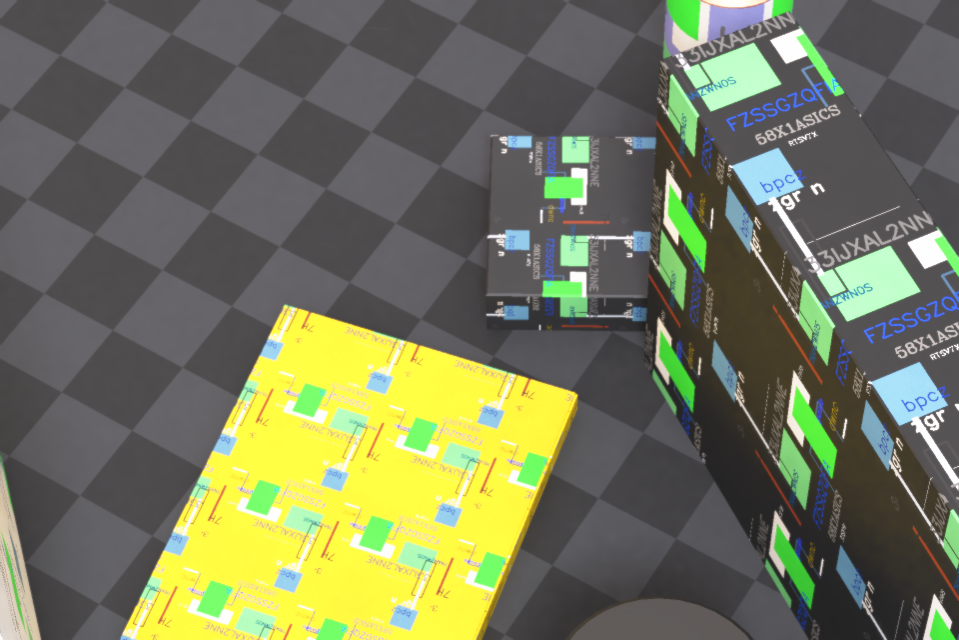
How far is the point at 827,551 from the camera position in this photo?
107.6 centimetres

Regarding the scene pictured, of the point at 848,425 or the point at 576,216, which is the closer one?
the point at 848,425

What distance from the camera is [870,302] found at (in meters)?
0.98

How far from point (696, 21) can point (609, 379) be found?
6.21 inches

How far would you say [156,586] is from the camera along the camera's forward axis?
1.15 meters

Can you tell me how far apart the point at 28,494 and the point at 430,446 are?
169 mm

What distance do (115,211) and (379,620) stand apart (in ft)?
0.81

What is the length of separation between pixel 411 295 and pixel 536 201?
0.07 metres

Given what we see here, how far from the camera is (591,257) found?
1215mm

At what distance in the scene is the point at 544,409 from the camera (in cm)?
119.1

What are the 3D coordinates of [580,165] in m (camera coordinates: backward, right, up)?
(-1.242, 0.044, 0.068)

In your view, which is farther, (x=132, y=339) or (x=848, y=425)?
(x=132, y=339)

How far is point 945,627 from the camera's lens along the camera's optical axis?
38.77 inches

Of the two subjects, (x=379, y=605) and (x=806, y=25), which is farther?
(x=806, y=25)

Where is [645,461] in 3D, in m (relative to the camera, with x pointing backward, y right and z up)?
(-1.190, 0.070, -0.059)

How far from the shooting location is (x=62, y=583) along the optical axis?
1.16 metres

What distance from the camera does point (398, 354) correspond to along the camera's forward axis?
1.21 m
